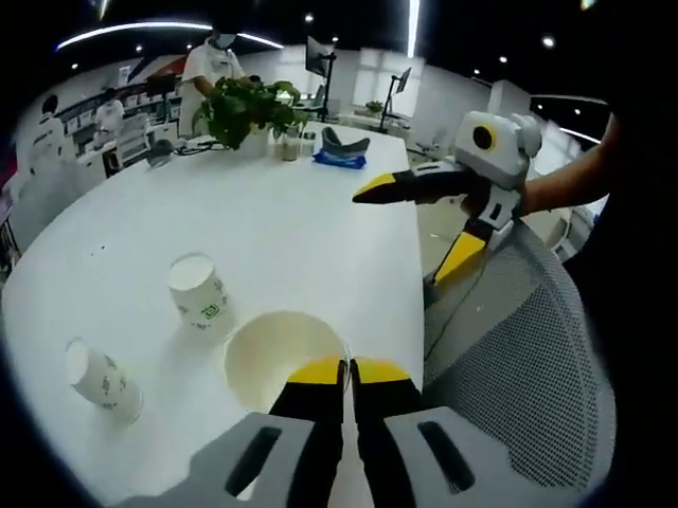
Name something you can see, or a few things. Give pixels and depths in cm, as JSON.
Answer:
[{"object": "table", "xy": [275, 221], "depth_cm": 39.9}]

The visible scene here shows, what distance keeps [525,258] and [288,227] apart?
1.231 feet

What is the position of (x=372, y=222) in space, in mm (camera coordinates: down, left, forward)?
(-62, -58, 449)

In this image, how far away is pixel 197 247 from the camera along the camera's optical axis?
311 millimetres

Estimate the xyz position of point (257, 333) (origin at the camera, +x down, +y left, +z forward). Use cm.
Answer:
(4.9, 5.3, 12.3)

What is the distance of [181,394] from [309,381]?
0.595ft

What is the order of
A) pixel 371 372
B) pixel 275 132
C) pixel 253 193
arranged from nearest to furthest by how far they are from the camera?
pixel 371 372
pixel 253 193
pixel 275 132

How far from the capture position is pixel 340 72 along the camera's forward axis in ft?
13.635

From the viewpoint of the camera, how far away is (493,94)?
125.82 inches

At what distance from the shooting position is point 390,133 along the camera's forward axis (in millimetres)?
2839

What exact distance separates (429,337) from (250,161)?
711 mm

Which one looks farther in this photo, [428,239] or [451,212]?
[451,212]

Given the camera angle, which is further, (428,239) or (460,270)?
(428,239)

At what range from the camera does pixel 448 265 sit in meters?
0.141

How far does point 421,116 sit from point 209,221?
18.449 feet

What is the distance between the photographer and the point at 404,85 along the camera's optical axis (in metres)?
2.146

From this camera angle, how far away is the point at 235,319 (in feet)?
0.754

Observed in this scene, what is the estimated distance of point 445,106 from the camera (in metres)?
4.094
